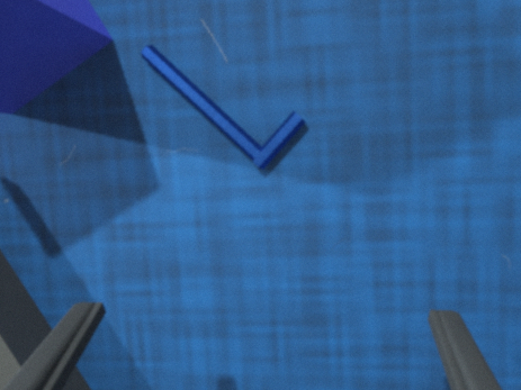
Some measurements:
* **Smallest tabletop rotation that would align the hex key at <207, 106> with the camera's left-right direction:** 42 degrees
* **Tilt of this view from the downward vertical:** 13 degrees
